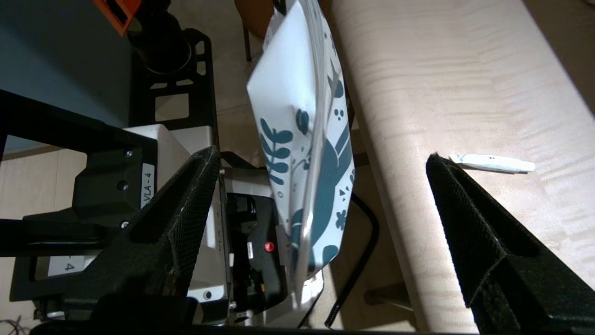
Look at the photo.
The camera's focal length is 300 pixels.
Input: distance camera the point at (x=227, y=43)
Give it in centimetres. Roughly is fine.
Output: 128 cm.
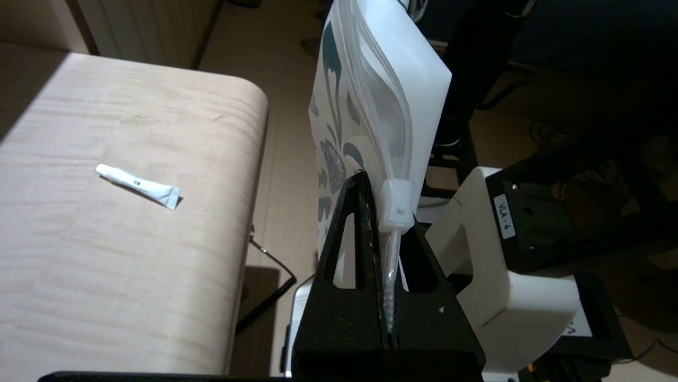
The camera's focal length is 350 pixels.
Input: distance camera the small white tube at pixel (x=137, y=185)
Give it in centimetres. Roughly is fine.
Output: 29 cm.
